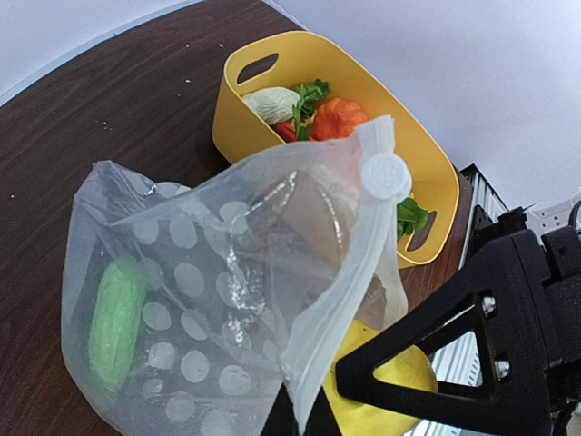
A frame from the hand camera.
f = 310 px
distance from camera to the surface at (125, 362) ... 21.1 cm
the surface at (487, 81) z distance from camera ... 50.0 cm
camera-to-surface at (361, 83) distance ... 39.4 cm
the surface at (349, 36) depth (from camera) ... 57.8 cm
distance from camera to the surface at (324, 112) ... 39.7 cm
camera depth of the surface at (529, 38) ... 38.8 cm
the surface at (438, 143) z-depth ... 66.7 cm
